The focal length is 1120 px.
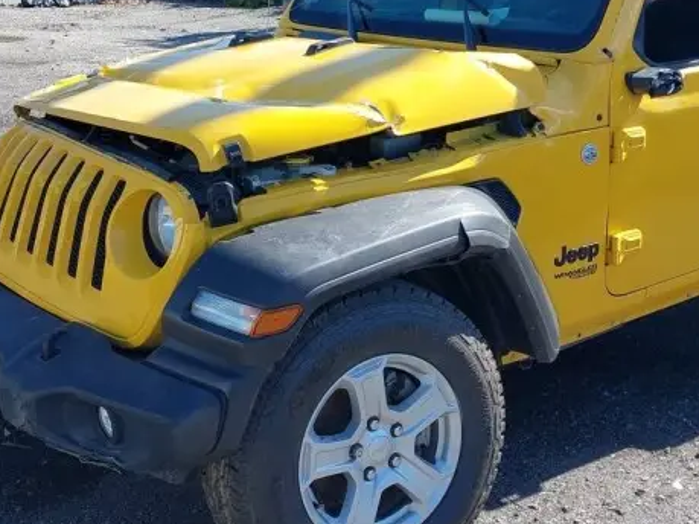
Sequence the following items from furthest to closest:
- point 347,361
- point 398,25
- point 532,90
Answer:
point 398,25
point 532,90
point 347,361

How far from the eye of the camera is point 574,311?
12.5ft

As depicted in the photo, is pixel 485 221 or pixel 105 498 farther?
pixel 105 498

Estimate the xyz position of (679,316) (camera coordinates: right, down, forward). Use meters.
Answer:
(1.63, 0.26, 5.64)

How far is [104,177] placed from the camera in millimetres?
3231

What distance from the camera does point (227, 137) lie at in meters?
2.98

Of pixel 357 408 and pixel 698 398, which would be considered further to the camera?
pixel 698 398

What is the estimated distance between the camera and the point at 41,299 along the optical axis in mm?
3298

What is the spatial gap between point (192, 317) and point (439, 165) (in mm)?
924

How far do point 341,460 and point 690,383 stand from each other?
225cm

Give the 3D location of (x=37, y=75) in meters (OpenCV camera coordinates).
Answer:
(-3.47, -2.07, 12.25)

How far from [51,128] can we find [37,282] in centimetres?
63

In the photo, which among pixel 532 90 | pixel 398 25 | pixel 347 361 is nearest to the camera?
pixel 347 361

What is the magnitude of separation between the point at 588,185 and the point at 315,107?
1.03m

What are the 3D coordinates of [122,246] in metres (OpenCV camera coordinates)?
(-0.64, -0.04, 3.13)

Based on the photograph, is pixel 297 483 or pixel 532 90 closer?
pixel 297 483

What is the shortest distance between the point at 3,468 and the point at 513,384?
207 cm

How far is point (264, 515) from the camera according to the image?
2985mm

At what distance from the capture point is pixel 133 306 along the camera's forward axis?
3.03m

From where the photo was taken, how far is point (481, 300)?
3.52m

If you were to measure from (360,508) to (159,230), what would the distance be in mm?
963

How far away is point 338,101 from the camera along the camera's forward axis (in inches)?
129

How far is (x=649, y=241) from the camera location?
3.98 meters
